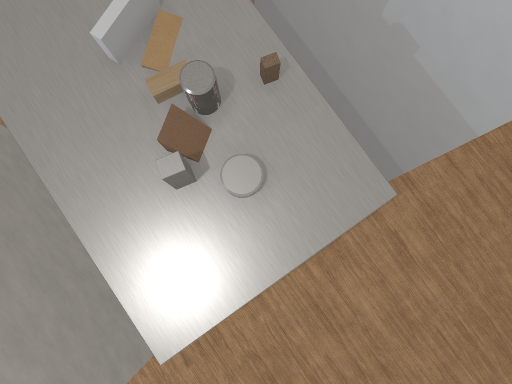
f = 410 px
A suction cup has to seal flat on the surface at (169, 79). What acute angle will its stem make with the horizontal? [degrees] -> 90
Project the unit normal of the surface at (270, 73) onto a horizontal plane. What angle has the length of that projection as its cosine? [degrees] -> 0
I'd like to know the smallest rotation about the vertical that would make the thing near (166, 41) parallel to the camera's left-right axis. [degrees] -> 75
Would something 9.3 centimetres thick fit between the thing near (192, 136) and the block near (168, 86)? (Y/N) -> N
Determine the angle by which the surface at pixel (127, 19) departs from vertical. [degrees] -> 0
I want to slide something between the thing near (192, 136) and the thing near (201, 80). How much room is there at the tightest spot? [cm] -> 1.9
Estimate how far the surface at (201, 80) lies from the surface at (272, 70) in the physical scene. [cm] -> 15.2
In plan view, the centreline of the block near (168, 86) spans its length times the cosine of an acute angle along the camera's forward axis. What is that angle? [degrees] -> 64
